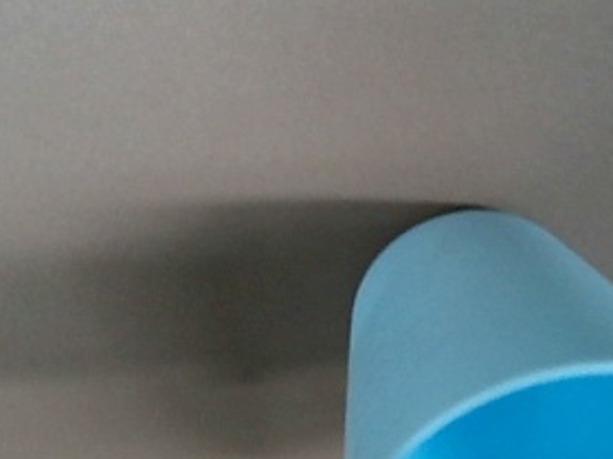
Give me the depth of the surface at (578, 306). Tell me briefly. Answer: 149 millimetres or so.
What's the straight distance from the surface at (148, 387) over to the surface at (473, 387)? Tell me briefly. Answer: The distance is about 114 millimetres.
Figure out the depth difference between the surface at (297, 392) and the closer surface at (473, 387)
Tell me briefly. Answer: That's about 95 millimetres.
